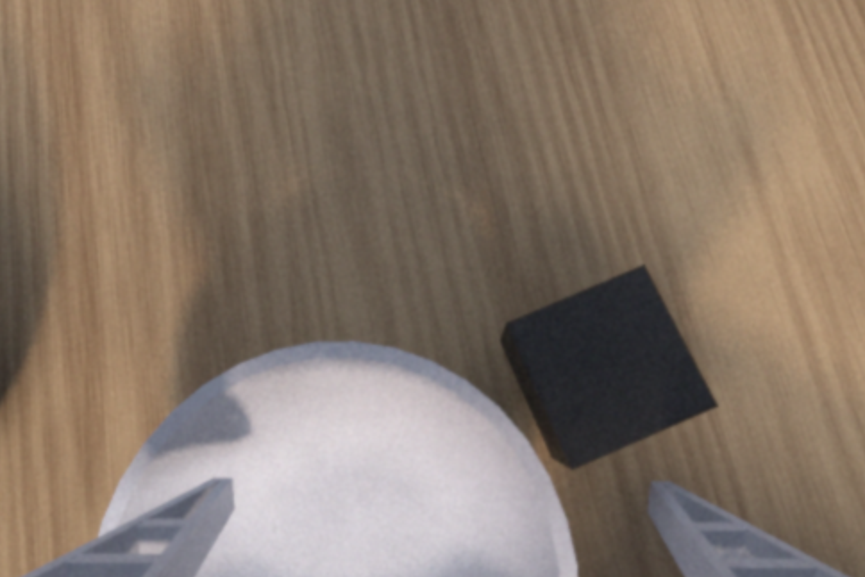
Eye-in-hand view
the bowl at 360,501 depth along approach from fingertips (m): 0.016
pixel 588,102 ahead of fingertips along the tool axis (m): 0.055
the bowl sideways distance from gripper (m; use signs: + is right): -0.018
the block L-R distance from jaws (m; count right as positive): 0.029
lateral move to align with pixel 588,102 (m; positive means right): 0.037
